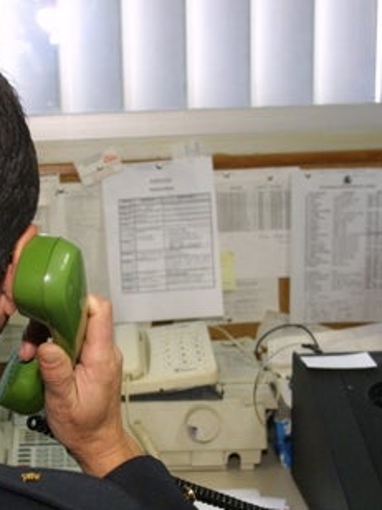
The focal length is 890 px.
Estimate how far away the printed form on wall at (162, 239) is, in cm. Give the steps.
Edges: (162, 161), (162, 320)
Real size across the line of sight ~ 30.6 cm
Size in the image = 320 - 161 = 159 px
Depth = focal length * real size / size in the image = 890 * 30.6 / 159 = 171.3 cm
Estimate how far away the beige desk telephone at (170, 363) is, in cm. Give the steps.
Edges: (124, 369), (218, 369)
Real size across the line of sight ~ 15.7 cm
Size in the image = 218 - 124 = 94 px
Depth = focal length * real size / size in the image = 890 * 15.7 / 94 = 148.6 cm
